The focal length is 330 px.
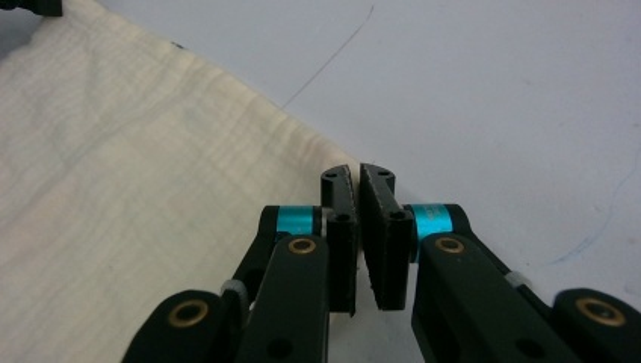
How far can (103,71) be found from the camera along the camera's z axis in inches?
8.13

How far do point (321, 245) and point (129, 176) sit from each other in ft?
0.427

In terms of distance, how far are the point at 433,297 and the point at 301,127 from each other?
0.100 meters

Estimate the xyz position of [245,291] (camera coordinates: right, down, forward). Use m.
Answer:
(-0.016, 0.023, 0.069)

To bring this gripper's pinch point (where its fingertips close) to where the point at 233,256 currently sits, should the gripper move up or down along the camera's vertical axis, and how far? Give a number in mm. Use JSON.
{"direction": "down", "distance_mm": 23}

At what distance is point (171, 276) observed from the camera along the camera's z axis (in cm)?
12.9

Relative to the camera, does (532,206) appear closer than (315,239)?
No

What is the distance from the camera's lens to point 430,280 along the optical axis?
0.066m

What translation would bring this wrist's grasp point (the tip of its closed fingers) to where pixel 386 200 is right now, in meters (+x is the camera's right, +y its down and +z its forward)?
(0.008, -0.002, -0.028)

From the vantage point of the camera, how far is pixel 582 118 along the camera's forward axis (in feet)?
0.405

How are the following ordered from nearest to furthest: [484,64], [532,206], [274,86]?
[532,206] < [484,64] < [274,86]

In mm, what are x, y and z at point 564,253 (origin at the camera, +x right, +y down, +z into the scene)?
(78, 23, 104)

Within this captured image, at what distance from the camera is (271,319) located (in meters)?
0.051

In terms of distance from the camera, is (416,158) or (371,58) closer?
(416,158)

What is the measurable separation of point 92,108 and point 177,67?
0.180 ft

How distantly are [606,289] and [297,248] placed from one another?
0.312 ft

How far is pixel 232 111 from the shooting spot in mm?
165

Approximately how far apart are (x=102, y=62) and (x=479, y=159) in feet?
0.758

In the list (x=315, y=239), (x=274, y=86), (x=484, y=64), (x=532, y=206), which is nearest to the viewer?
(x=315, y=239)

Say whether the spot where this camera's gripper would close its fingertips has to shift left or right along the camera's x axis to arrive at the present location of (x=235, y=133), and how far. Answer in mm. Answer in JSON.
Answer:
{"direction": "left", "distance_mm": 50}

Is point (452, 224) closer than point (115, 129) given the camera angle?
Yes

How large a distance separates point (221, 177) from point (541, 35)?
157 millimetres

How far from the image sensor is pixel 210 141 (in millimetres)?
159

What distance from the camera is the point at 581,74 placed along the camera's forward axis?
0.435 ft

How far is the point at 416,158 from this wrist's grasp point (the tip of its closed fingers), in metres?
0.038

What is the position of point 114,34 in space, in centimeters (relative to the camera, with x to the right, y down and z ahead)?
(-14.3, -10.2, 22.6)

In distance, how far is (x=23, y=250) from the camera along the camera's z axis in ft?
0.497
